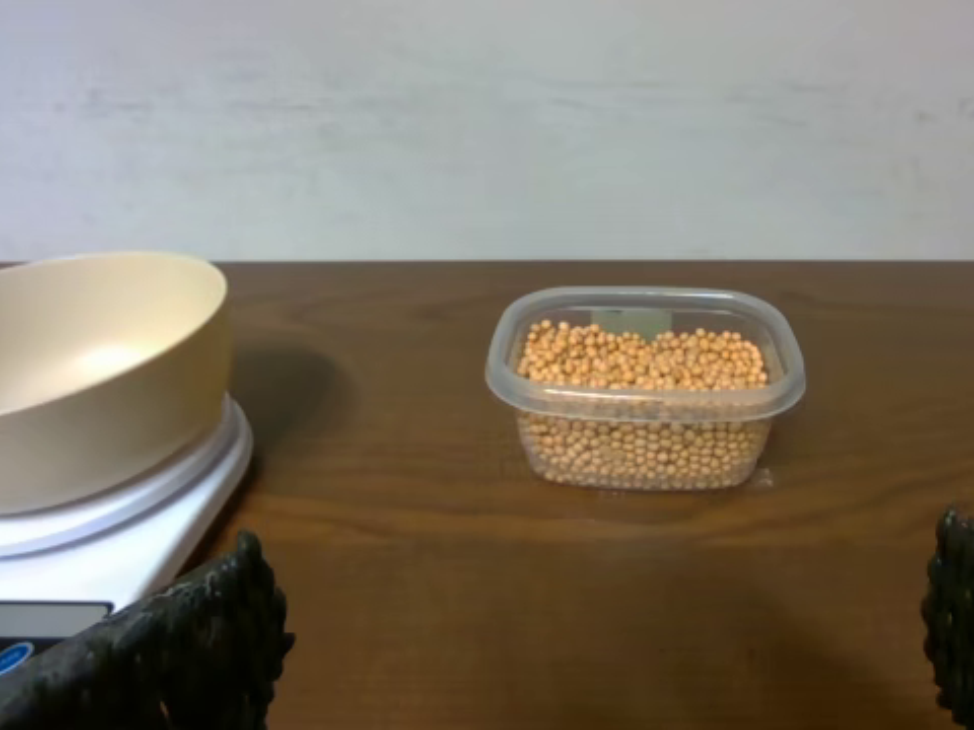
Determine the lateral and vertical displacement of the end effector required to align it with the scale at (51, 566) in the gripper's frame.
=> Left: 23.4 cm, down: 12.8 cm
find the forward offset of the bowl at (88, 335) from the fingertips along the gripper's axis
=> 27.2 cm
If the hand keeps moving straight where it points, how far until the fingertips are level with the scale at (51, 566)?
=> 14.7 cm
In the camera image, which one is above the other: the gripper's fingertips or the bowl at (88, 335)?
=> The bowl at (88, 335)
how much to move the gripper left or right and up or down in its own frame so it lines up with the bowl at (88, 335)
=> Left: 28.9 cm, down: 7.1 cm
